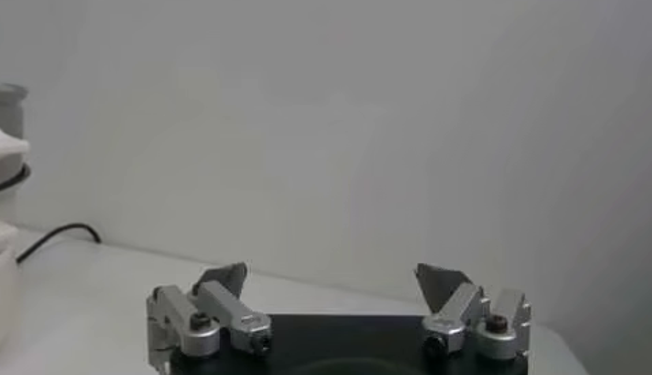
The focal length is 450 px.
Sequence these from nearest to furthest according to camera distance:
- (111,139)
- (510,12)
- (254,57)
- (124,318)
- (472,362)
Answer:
(472,362)
(124,318)
(510,12)
(254,57)
(111,139)

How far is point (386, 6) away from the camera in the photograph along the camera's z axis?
520mm

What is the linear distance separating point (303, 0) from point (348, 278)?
35.7 centimetres

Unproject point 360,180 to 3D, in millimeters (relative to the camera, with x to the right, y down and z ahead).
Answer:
(43, -9, 565)

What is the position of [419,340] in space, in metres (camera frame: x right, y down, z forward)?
(0.032, 0.052, 0.157)

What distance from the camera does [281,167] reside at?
0.578 meters

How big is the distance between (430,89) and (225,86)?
0.846ft

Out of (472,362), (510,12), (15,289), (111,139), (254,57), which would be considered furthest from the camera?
(111,139)

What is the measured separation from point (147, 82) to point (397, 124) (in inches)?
13.21

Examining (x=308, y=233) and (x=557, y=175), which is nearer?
(x=557, y=175)

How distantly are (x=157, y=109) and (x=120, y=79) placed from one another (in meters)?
0.067

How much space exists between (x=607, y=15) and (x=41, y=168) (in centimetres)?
75.7

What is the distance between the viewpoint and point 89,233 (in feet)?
2.091

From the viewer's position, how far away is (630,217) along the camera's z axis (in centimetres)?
52.3

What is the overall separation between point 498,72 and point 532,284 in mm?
258

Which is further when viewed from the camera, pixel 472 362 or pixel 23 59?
pixel 23 59

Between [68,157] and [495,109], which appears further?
[68,157]

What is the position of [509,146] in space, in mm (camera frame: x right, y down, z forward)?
(214, -48, 528)

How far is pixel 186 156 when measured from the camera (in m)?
0.596

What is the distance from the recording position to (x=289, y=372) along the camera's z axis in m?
0.136

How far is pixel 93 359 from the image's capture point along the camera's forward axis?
0.386 m

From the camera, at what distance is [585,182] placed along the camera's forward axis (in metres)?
0.523

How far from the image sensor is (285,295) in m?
0.558
